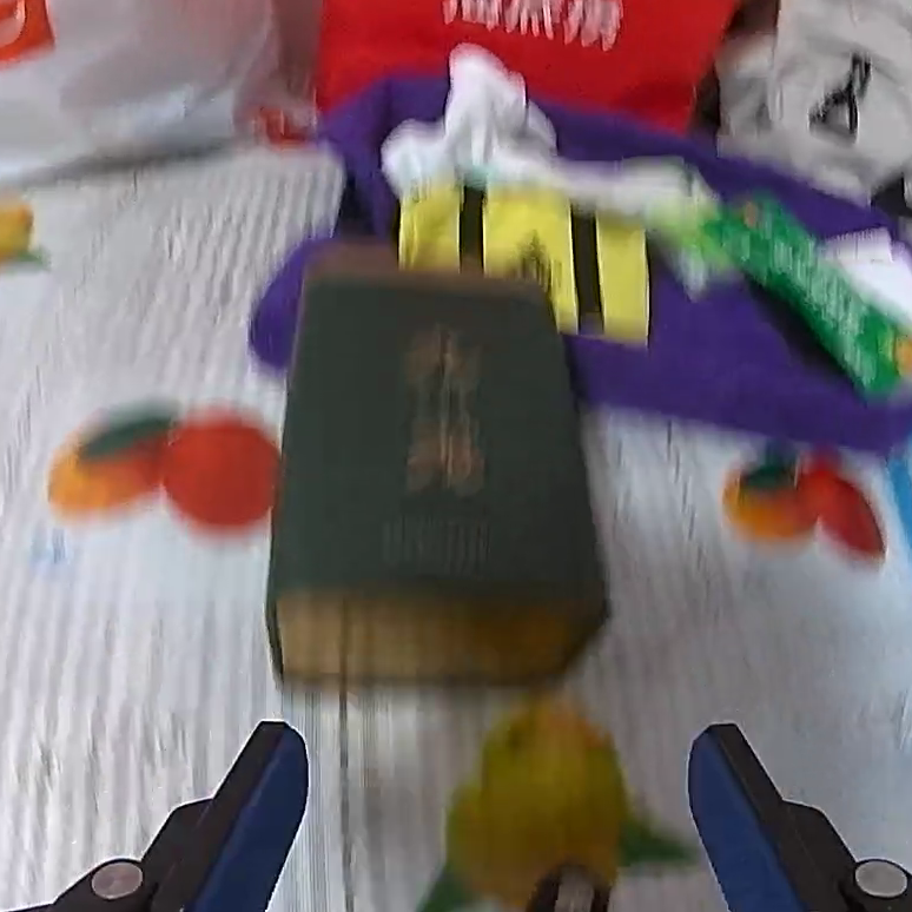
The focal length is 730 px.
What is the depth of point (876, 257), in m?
0.329
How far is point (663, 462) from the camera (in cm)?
27.3
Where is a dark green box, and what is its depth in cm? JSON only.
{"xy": [435, 475], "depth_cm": 16.9}
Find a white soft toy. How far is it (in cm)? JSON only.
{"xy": [476, 116], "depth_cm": 29.0}
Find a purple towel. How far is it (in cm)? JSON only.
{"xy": [700, 369], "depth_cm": 25.6}
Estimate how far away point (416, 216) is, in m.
0.253
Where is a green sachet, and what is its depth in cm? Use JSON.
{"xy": [806, 286], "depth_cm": 31.5}
